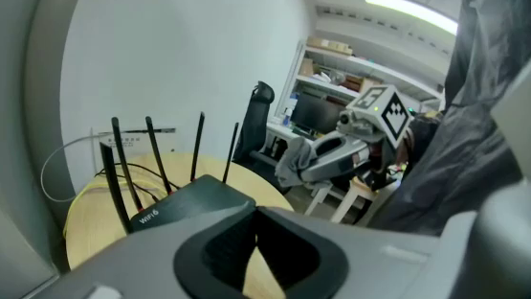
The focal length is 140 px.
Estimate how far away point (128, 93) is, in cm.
35.9
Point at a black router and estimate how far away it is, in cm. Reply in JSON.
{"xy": [206, 195], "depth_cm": 33.1}
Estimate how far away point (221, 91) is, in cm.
68.4
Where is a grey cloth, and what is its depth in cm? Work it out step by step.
Pixel: (299, 154)
Edge pixels: (282, 156), (304, 168)
Span in pixels = √((304 − 282)² + (168 − 156)²) = 25 px
Real span ≈ 3.5 cm
Depth = focal length × real span ÷ span in pixels = 140 × 3.5 ÷ 25 = 19.6 cm
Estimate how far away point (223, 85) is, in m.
0.679
